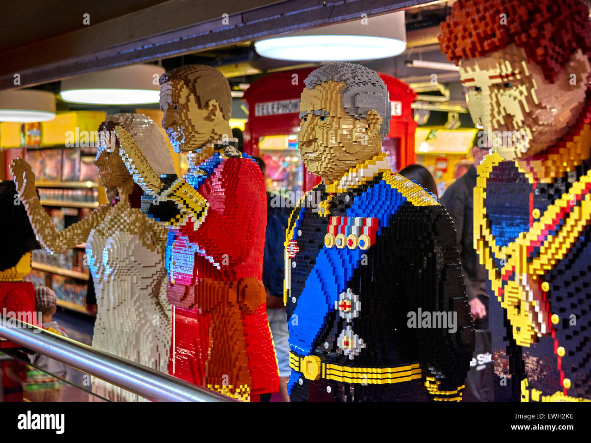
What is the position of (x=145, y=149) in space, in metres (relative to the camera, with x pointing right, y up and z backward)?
(-0.65, 0.31, -2.92)

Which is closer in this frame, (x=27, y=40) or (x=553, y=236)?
(x=553, y=236)

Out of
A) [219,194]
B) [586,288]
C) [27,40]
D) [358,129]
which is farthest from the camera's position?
[27,40]

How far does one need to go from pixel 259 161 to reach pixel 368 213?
2.20m

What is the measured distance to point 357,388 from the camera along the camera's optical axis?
1879 millimetres

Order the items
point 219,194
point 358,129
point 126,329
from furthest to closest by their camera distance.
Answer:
point 126,329
point 219,194
point 358,129

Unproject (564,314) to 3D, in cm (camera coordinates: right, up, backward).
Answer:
(54, -19, -135)

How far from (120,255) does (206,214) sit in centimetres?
66

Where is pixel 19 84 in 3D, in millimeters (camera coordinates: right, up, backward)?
(-1536, 762, -3734)

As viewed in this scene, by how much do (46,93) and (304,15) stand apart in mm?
4530

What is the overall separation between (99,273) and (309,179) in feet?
10.1

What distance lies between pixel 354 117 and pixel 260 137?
451 cm

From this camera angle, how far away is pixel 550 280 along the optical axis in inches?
53.8

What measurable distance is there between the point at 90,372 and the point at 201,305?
75 centimetres

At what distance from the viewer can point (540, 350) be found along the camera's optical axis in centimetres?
140

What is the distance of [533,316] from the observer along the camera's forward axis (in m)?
1.40

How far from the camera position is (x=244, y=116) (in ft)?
32.0

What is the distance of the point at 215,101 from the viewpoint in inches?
103

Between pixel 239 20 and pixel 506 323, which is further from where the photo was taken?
pixel 239 20

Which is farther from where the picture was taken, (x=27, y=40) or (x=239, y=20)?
(x=27, y=40)

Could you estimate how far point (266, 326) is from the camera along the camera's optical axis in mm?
2668

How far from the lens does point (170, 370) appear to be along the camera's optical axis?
2.73 meters

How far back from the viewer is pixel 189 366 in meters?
2.61
